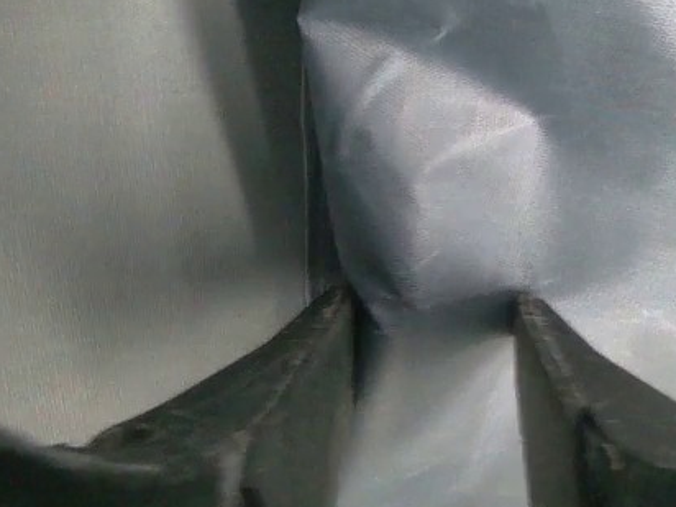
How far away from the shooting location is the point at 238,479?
6.8cm

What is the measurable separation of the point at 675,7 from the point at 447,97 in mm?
45

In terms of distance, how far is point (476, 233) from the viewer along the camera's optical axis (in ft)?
0.438

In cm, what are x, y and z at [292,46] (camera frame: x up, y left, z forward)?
(4.0, 0.8, 13.9)

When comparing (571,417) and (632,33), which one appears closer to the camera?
(571,417)

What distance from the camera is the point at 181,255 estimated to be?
0.489 feet

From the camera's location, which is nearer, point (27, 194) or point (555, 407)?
point (555, 407)

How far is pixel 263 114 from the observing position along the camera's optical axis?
0.143 metres

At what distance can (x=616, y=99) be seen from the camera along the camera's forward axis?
12.9 centimetres

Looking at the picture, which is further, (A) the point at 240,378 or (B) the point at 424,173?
(B) the point at 424,173

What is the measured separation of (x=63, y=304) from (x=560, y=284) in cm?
9.8

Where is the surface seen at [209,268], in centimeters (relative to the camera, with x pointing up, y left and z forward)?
(-0.3, 2.5, 15.1)

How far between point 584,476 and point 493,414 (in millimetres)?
84

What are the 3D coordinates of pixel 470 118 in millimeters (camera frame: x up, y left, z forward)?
(25, -25, 131)

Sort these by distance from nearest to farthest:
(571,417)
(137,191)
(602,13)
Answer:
1. (571,417)
2. (602,13)
3. (137,191)

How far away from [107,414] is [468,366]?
0.073m

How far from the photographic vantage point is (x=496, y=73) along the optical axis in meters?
0.129

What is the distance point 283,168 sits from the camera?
0.478ft

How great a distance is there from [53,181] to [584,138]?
0.328 ft

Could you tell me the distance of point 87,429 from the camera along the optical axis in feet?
0.490

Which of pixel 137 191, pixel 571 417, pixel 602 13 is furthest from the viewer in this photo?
pixel 137 191

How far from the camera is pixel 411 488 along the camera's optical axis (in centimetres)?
16.1

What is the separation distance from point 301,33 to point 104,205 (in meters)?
0.050
